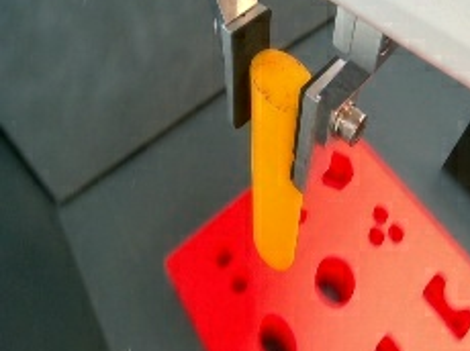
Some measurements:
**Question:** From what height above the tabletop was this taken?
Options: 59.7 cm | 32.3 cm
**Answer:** 32.3 cm

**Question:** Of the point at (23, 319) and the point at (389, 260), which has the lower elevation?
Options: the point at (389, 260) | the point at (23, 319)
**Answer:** the point at (389, 260)

